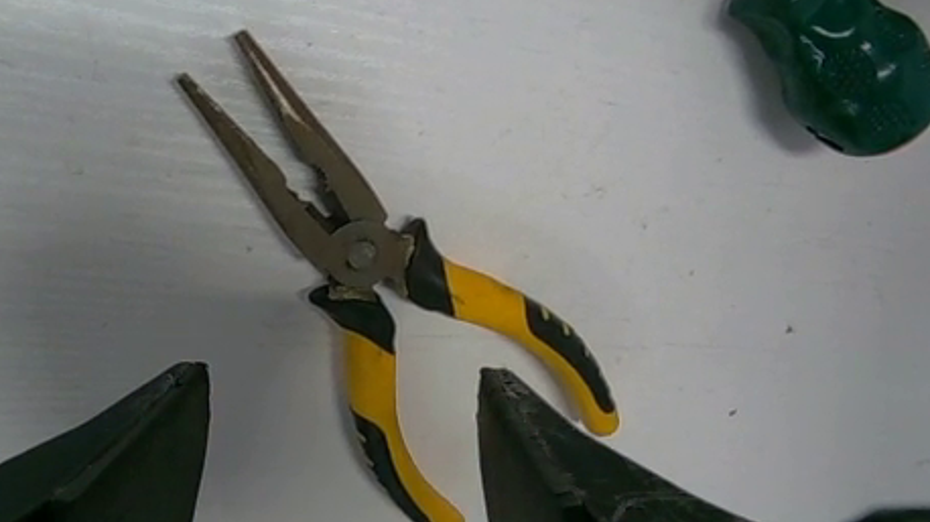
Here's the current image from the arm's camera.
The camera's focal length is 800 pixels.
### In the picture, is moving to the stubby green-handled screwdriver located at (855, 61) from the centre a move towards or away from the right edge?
Towards

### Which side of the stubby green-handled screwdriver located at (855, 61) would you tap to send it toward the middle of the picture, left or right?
Right

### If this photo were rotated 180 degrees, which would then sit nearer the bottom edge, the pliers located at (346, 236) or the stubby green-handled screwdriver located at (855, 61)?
The stubby green-handled screwdriver

